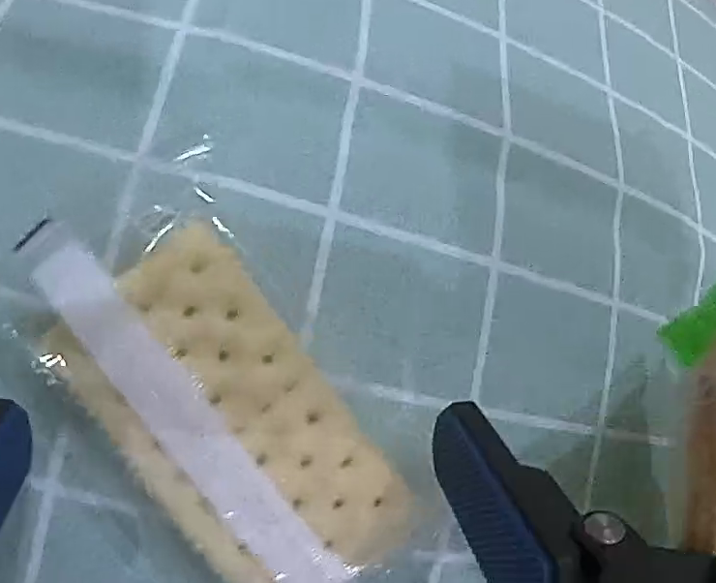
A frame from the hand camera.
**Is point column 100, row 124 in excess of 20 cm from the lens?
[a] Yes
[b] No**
b

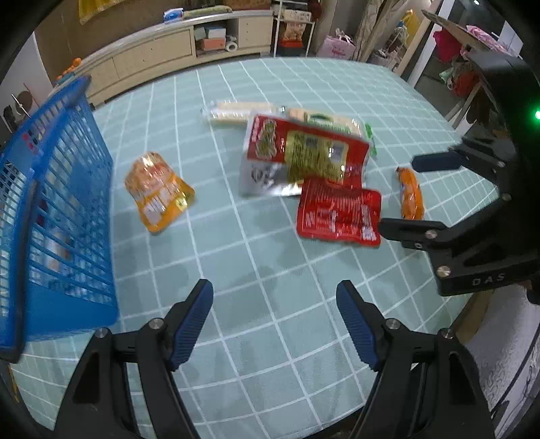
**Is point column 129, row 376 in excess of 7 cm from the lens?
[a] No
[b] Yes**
b

